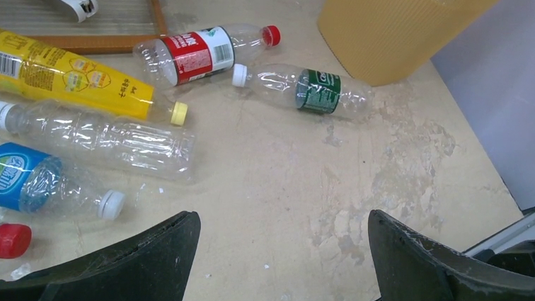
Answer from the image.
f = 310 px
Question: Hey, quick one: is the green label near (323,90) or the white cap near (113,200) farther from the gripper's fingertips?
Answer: the green label

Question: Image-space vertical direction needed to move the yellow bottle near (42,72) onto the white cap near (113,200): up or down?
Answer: down

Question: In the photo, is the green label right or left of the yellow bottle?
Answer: right

